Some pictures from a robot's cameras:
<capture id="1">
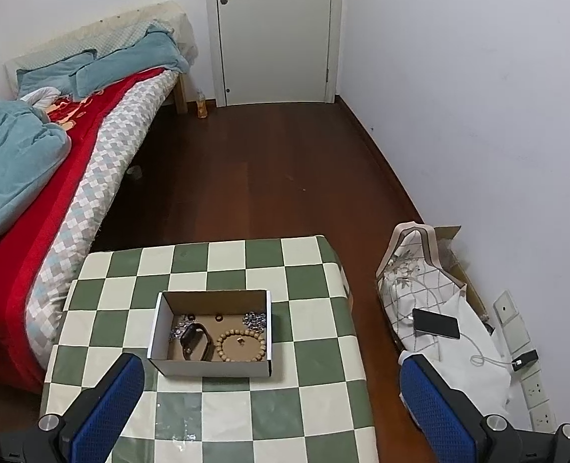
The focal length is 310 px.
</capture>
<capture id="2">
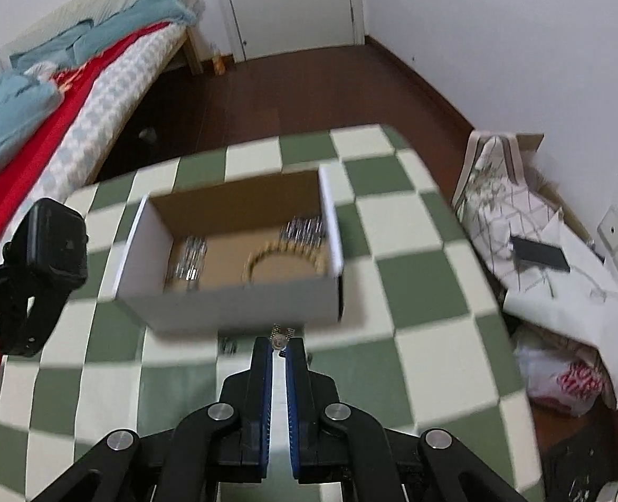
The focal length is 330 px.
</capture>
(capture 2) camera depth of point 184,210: 32 cm
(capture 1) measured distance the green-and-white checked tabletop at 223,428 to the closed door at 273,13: 237 cm
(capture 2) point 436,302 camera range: 28 cm
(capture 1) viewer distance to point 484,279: 85 cm
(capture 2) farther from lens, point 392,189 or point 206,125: point 206,125
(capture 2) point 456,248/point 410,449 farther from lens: point 456,248
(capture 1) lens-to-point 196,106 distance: 226 cm
